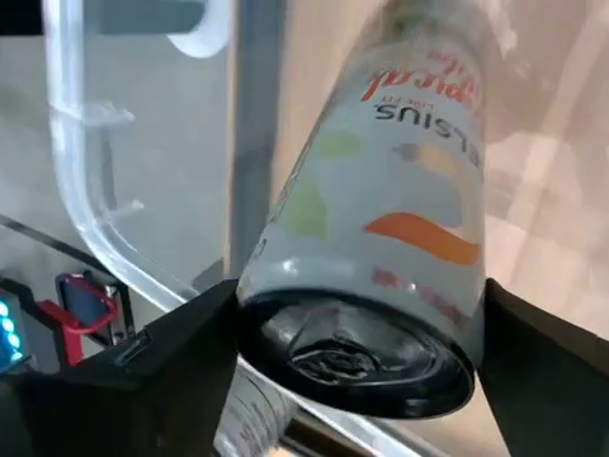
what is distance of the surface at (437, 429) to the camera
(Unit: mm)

About 305 millimeters from the camera.

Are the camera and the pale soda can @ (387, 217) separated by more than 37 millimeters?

Yes

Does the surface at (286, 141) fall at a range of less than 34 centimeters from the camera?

Yes

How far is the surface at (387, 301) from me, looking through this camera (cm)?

7.6 centimeters from the camera.

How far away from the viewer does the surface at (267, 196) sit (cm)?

I'd say 28.5 centimeters.

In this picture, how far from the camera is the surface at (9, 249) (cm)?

Roughly 228.4 centimeters from the viewpoint.

